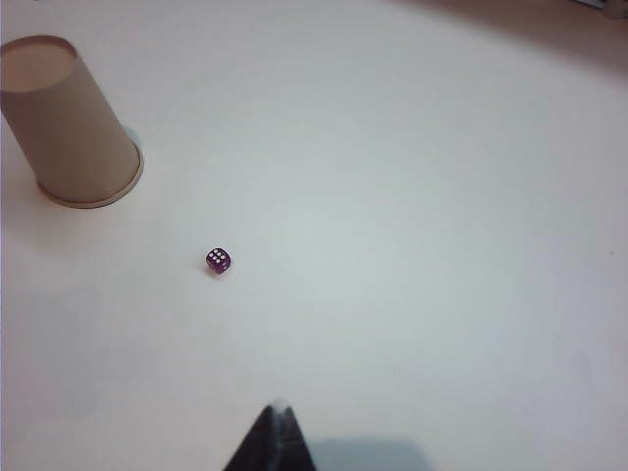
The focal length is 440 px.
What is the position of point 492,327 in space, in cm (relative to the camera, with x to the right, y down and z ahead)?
(11.1, 6.0, 28.8)

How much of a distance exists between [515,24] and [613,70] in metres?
0.106

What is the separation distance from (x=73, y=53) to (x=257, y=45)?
0.196 metres

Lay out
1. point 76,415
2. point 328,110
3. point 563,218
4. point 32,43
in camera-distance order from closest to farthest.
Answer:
1. point 76,415
2. point 32,43
3. point 563,218
4. point 328,110

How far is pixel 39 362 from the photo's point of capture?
0.262 metres

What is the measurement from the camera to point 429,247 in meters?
0.317

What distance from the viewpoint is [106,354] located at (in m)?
0.266

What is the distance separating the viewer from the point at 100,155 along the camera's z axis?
29.8 centimetres

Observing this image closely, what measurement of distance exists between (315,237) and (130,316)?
0.130 metres

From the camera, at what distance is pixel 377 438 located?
0.249 m

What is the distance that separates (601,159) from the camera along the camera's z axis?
371 millimetres

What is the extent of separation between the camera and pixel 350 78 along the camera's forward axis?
1.343 ft

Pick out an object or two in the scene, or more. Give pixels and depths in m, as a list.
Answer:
- purple die [218, 259]: 0.290 m

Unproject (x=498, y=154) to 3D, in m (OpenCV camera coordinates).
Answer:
(0.147, -0.065, 0.368)

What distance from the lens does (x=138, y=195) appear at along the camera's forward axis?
328mm

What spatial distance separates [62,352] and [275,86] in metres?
0.266

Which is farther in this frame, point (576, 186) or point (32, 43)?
point (576, 186)

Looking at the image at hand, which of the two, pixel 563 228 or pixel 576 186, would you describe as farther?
pixel 576 186
